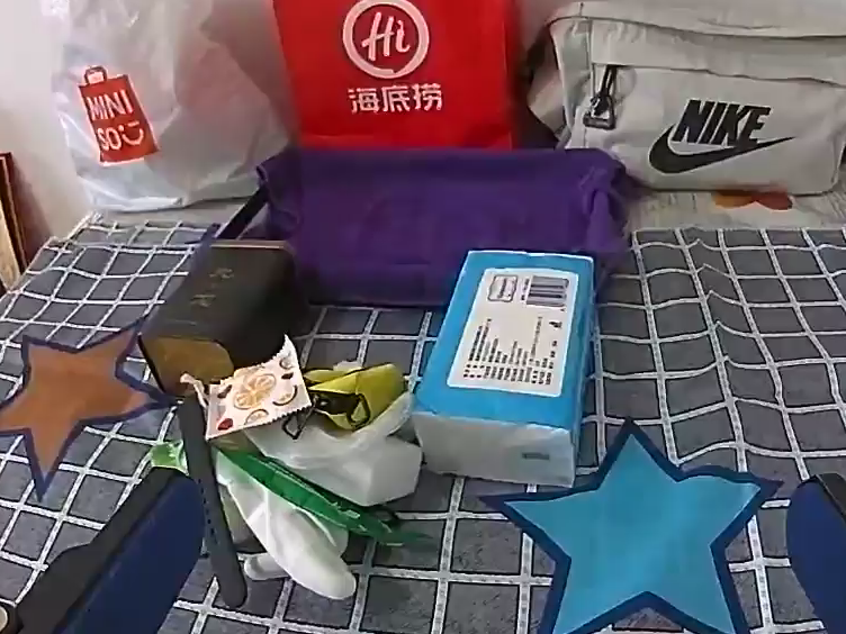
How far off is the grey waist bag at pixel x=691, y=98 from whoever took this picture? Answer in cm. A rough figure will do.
62 cm or so.

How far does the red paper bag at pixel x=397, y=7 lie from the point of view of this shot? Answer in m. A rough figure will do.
It's 0.62 m away.

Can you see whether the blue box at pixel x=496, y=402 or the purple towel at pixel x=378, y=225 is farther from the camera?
It's the purple towel.

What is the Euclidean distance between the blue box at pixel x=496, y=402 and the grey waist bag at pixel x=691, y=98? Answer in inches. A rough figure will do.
15 in

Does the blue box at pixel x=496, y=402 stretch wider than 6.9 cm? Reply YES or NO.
YES

